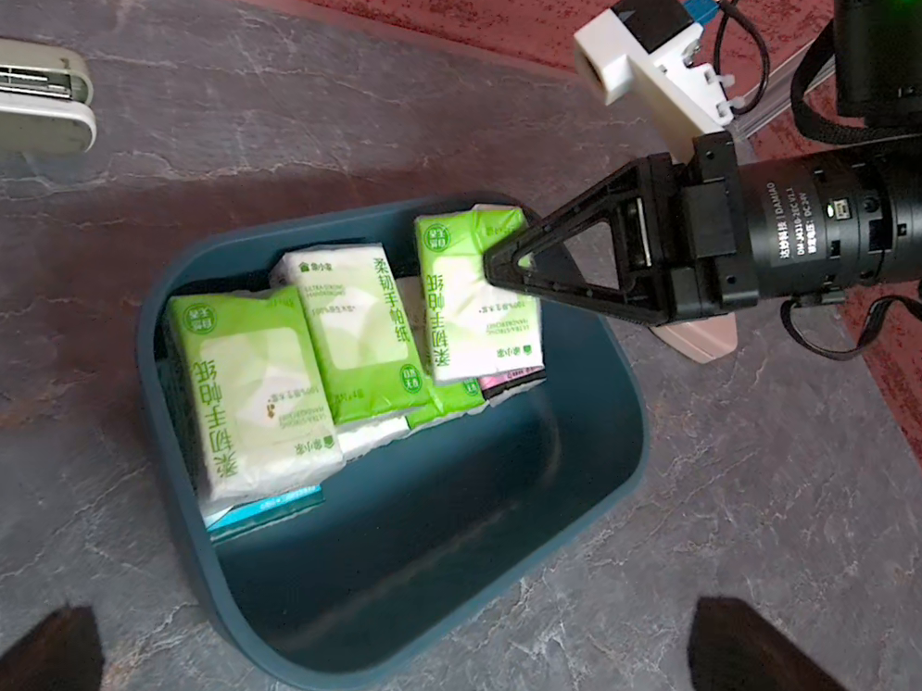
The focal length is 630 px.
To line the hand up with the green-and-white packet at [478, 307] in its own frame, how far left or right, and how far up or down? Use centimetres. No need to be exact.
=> right: 4 centimetres / down: 6 centimetres
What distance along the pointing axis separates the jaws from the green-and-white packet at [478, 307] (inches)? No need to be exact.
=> 8 inches
